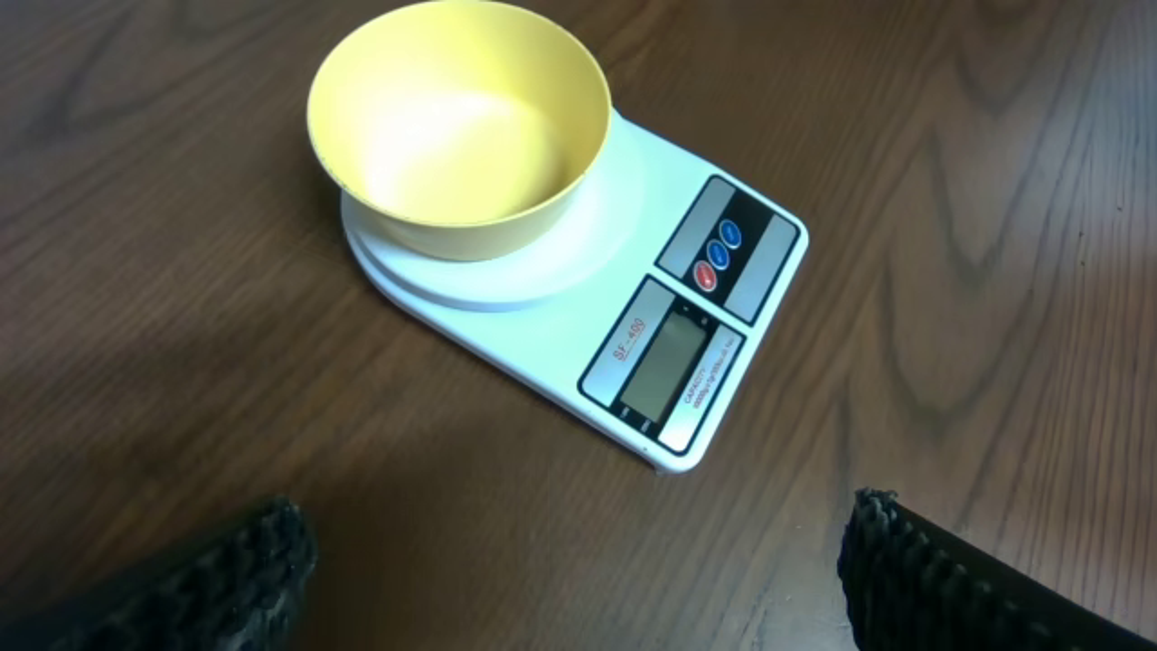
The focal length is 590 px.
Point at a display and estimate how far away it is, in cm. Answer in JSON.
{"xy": [660, 371], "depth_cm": 26.0}
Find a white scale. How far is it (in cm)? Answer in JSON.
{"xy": [620, 313], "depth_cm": 26.6}
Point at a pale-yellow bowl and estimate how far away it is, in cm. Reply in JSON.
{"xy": [460, 93], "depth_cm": 28.1}
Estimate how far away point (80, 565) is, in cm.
22.4
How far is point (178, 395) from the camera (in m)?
0.26
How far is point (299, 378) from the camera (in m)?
0.26
